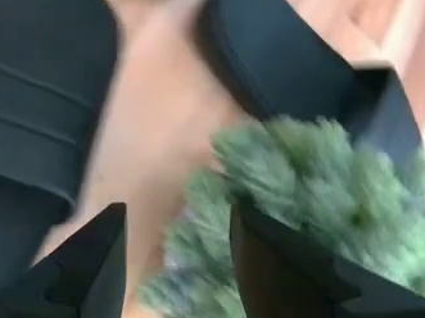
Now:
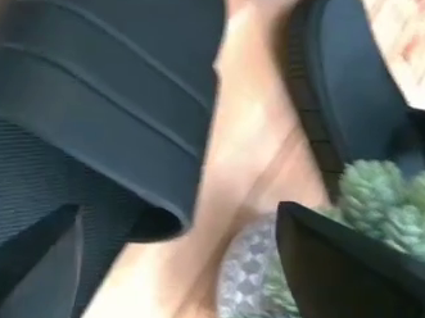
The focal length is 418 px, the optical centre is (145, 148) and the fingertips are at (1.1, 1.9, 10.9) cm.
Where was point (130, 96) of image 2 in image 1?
[15, 110]
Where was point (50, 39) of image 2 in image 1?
out of view
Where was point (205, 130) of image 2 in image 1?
[94, 124]
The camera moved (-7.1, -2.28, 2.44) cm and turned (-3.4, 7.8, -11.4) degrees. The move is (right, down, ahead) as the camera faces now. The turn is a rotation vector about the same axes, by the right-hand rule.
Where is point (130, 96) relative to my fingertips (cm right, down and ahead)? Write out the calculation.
Match in image 1: (15, 110)
Lens distortion: small
With the camera's turn undone = (15, 110) rotated by (3.4, -7.8, 11.4) degrees = (-38, 50)
Shift in x = -38 - 130 = -168 px
Pixels from centre = -38 - 145 = -183 px
Depth = (focal length * move right - pixels from centre * move ahead) / shift = (418 * (-7.1) - (-183) * 2.44) / (-168) = (-2967.8 - (-446.52)) / (-168) = -2521.28 / (-168) = 15.0 cm
Right of the camera = (x - centre x) * depth / focal length = (130 - 145) * 15.0 / 418 = -0.5 cm
Down from the camera = (y - centre y) * depth / focal length = (96 - 148) * 15.0 / 418 = -1.9 cm
From the fingertips = (right, down, depth) - fingertips = (-0.5, -1.9, 15.0) - (1.1, 1.9, 10.9) = (-1.6, -3.8, 4.1) cm
Is that point where the fingertips would close? no
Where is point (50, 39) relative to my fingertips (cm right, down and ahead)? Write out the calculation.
Match in image 1: out of view, so can't triangulate
Depth: about 13.9 cm
Right of the camera = (x - centre x) * depth / focal length = (50 - 145) * 13.9 / 418 = -3.2 cm
Down from the camera = (y - centre y) * depth / focal length = (39 - 148) * 13.9 / 418 = -3.6 cm
From the fingertips = (right, down, depth) - fingertips = (-3.2, -3.6, 13.9) - (1.1, 1.9, 10.9) = (-4.3, -5.5, 3.0) cm
Is that point where the fingertips would close? no
